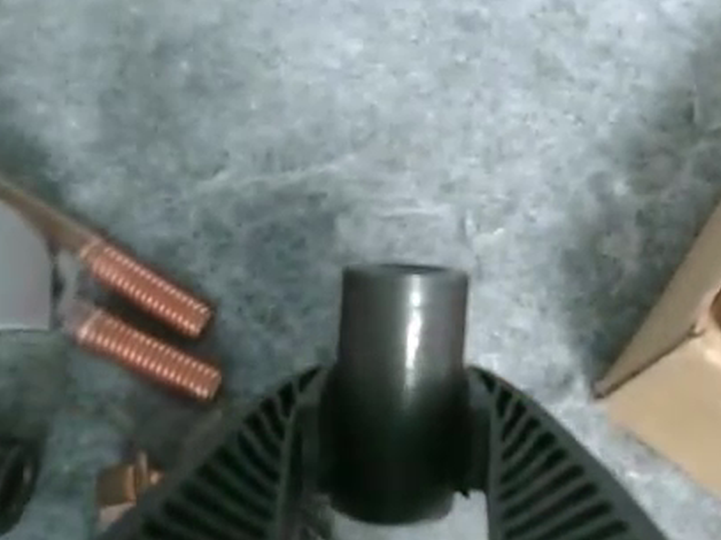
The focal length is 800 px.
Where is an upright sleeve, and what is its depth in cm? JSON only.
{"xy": [401, 326], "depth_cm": 12.0}
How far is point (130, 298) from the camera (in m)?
0.163
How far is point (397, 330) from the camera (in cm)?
12.0
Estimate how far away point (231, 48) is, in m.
0.195
